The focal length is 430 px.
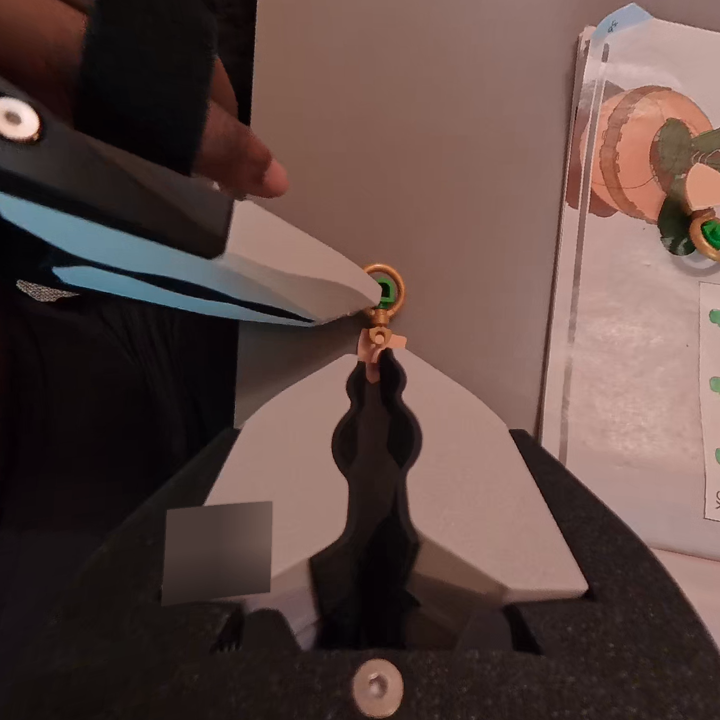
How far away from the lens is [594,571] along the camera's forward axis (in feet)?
0.203

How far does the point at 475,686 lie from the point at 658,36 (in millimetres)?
233

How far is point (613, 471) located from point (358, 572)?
85 millimetres

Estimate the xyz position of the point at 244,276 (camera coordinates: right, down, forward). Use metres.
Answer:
(-0.026, -0.019, 0.104)

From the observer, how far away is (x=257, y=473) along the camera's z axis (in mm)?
82

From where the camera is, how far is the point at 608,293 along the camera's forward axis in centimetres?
14.7

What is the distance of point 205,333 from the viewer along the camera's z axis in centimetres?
30.0

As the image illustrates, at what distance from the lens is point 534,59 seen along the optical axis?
0.603 feet

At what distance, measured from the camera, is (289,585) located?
6.3cm

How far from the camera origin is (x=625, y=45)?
0.570 feet

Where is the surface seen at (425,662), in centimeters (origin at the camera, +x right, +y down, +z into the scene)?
(0.8, 3.7, 4.8)

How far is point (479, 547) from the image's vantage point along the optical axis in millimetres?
66

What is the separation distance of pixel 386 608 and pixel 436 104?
0.617 ft

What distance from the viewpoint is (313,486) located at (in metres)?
0.079

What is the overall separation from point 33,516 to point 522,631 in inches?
8.51

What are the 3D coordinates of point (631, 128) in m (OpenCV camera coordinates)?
(0.105, -0.087, 0.167)
